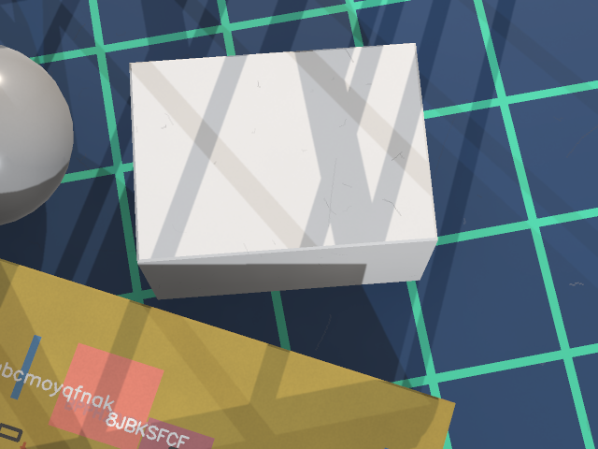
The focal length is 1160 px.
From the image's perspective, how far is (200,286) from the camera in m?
0.422

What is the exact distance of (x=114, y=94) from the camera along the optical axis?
18.14 inches

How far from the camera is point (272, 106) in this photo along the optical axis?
39.5 centimetres

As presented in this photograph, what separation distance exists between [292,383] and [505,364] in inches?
4.17

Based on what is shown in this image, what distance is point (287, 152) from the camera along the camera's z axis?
39.1 cm

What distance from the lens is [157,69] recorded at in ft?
1.308

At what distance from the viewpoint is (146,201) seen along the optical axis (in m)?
0.386

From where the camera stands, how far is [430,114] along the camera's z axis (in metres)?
0.459

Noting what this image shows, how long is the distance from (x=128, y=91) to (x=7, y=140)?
0.079 meters

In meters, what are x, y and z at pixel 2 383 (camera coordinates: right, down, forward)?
(-0.092, 0.049, 0.361)

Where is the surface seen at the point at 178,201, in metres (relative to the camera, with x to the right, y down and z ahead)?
(-0.040, -0.008, 0.386)

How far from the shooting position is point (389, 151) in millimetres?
391

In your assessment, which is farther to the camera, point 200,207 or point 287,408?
point 200,207

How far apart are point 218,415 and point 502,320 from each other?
130 mm

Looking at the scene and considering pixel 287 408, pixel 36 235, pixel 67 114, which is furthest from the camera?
pixel 36 235

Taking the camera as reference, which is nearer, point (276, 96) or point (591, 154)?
point (276, 96)

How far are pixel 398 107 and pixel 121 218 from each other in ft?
0.395
